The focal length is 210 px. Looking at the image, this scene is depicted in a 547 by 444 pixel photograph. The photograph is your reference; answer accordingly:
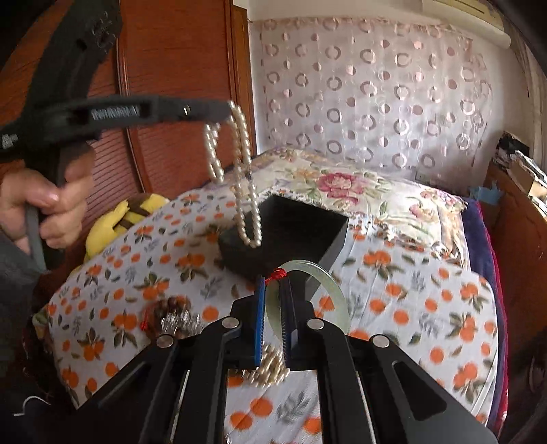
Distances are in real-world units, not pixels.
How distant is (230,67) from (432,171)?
184.8cm

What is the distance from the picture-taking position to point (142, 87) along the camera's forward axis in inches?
24.58

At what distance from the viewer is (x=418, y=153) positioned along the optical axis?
147.7 cm

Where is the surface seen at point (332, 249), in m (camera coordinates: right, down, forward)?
(0.070, 0.023, 0.240)

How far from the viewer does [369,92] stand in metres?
1.411

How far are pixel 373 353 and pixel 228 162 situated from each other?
1.358 m

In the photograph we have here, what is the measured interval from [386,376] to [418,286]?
0.251m

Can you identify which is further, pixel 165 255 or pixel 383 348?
pixel 165 255

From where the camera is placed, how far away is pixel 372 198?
0.939 metres

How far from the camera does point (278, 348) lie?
0.635 ft

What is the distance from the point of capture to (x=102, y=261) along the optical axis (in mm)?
308

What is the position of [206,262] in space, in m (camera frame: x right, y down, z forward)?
(-0.098, 0.048, 0.302)

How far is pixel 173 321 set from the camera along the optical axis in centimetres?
20.9

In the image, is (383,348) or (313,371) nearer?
(383,348)

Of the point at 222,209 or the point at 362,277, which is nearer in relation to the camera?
the point at 362,277

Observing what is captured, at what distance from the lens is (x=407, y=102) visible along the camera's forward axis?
4.188 feet

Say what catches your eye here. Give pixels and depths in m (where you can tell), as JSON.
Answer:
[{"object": "yellow plush toy", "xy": [127, 215], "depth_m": 0.553}, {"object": "silver hair comb", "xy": [173, 316], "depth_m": 0.213}, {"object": "pale green jade bangle", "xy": [328, 290]}, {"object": "orange-print cloth", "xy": [427, 307], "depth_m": 0.204}, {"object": "red thread knot", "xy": [276, 274]}, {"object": "pearl necklace", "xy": [244, 191]}]

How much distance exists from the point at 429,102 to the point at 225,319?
2057mm
